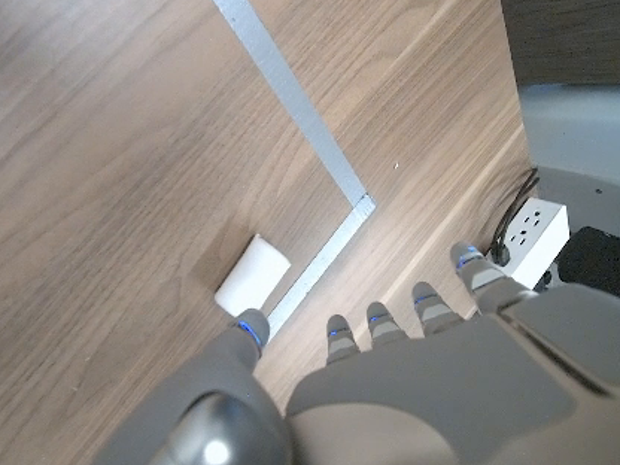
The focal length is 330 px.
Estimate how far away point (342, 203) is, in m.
0.285
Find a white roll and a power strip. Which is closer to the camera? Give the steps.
White roll: at (251, 276), depth ≈ 23.9 cm
Power strip: at (534, 236), depth ≈ 40.0 cm
Depths: 23.9 < 40.0
Closer: white roll
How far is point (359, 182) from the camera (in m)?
0.286
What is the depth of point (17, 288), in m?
0.187
